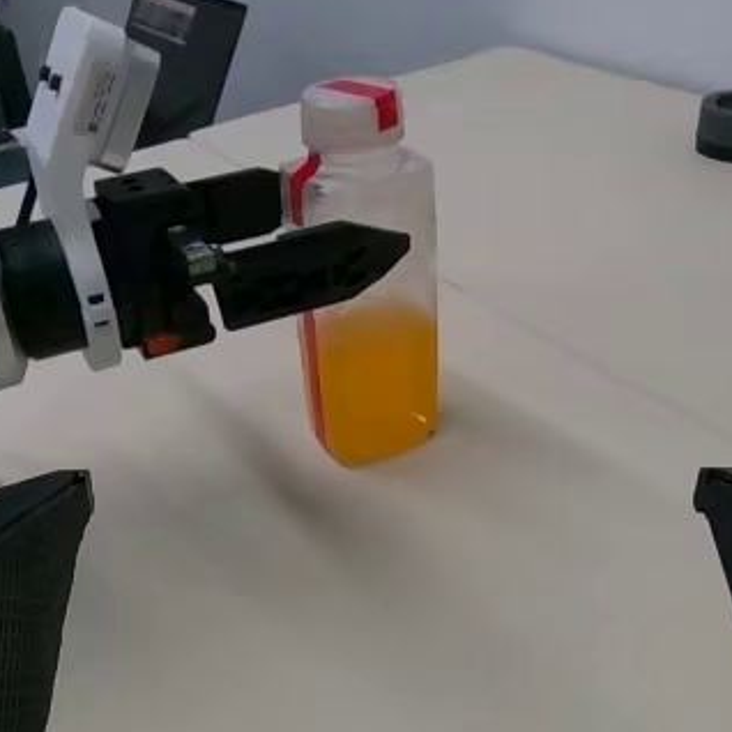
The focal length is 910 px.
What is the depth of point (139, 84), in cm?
26.9
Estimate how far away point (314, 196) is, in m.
0.333
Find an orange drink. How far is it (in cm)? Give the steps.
Position in the image: (374, 378)
Opposite edges: (352, 78), (374, 464)
Size in the image = √((374 − 352)² + (464 − 78)²) = 387 px
Real size ≈ 16.2 cm
Depth = focal length × real size ÷ size in the image = 910 × 16.2 ÷ 387 = 38.1 cm
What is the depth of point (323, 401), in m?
0.388
